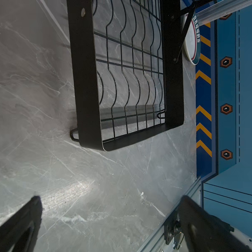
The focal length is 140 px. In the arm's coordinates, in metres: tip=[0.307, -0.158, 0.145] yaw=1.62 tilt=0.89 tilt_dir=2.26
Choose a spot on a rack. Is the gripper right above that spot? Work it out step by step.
Rack: pixel (87, 87)
Spot straight below the gripper: (42, 165)
Gap right in the image ≈ 0.030 m
Gap up in the image ≈ 0.093 m
Image right, in the arm's axes = (cos(yaw), sin(yaw)) = (cos(1.62), sin(1.62)) = (-0.049, 0.999)
Image up, in the arm's axes = (-sin(yaw), cos(yaw)) = (-0.999, -0.049)
Move = gap right * image right + gap up * image up = 0.030 * (-0.049, 0.999) + 0.093 * (-0.999, -0.049) = (-0.094, 0.025) m
New position = tip + move = (0.307, -0.158) + (-0.094, 0.025) = (0.213, -0.133) m
Length of the move = sqrt((-0.094)^2 + 0.025^2) = 0.097 m
Lined up (within 0.02 m)? 0.097 >= 0.02, so no
